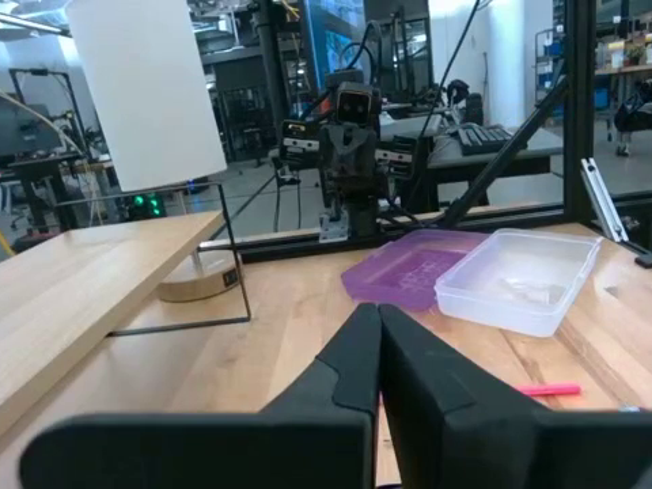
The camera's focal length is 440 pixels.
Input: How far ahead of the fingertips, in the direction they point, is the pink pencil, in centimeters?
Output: 19.7 cm
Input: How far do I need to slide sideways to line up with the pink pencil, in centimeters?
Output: right 16.5 cm
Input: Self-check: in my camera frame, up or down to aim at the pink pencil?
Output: down
